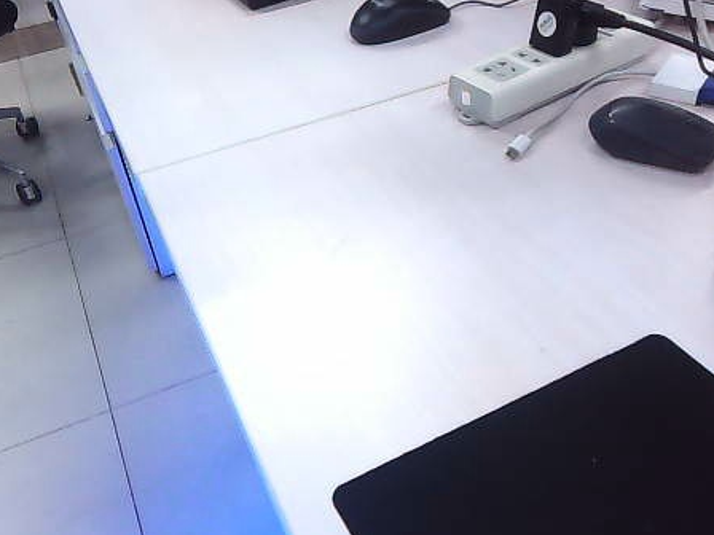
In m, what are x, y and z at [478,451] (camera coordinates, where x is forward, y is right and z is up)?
(0.386, 0.064, -0.097)

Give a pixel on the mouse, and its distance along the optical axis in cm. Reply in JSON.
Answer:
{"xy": [657, 132], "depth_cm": 56.2}

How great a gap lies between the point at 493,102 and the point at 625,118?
4.01 inches

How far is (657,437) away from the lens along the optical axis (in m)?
0.39

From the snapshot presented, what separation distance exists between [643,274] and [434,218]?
145 mm

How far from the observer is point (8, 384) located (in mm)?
1466

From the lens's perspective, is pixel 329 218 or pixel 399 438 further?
pixel 329 218

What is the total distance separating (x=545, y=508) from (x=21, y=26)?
303.7cm

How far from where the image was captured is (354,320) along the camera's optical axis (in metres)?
0.47

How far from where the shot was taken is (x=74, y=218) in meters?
1.90

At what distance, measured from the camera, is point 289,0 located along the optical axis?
34.70 inches

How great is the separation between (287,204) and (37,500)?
98.0 centimetres

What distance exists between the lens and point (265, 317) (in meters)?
0.47

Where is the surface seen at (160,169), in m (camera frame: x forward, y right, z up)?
(0.616, -0.170, 0.085)

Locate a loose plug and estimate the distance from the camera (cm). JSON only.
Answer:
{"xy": [525, 144], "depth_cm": 59.7}

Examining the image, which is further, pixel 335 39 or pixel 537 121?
pixel 335 39

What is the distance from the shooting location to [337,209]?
0.56 m

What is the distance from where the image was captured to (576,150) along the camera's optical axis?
0.60m

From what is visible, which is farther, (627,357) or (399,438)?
(627,357)
